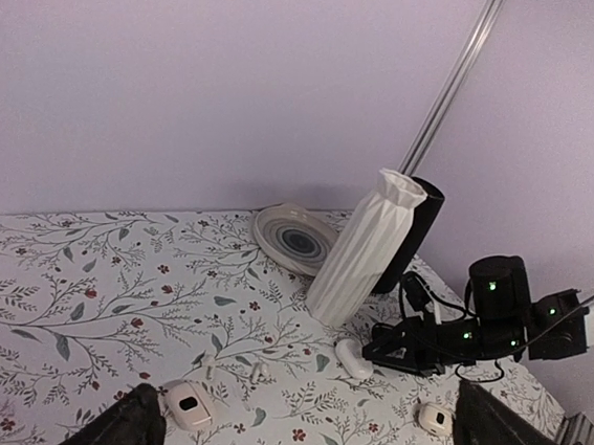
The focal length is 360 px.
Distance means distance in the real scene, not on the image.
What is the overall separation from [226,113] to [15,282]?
15.91 inches

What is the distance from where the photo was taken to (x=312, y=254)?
648mm

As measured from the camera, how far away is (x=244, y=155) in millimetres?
628

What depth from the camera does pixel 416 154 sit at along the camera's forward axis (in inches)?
34.51

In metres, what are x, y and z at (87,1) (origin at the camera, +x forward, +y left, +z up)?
(0.334, 0.263, 0.275)

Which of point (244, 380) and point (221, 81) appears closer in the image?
point (244, 380)

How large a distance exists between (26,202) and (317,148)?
1.787 ft

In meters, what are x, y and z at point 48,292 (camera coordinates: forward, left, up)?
(0.367, 0.310, -0.086)

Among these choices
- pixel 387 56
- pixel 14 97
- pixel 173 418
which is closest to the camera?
pixel 173 418

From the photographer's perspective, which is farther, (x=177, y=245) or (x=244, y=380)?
(x=177, y=245)

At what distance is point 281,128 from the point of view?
632 millimetres

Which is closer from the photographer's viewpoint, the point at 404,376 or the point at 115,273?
the point at 115,273

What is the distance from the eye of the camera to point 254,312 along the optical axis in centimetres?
49.2

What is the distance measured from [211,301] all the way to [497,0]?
0.905m

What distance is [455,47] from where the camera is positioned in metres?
0.726

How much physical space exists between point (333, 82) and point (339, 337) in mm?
447

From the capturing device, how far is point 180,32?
0.432 meters

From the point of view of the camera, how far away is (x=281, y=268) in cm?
59.8

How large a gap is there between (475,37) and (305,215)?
0.603m

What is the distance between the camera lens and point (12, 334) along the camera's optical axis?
29.9 cm

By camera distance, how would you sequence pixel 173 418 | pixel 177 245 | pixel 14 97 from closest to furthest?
pixel 173 418 < pixel 14 97 < pixel 177 245

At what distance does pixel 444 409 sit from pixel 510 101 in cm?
66.3

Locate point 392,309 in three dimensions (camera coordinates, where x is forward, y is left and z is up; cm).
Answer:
(61.9, -17.2, -15.8)
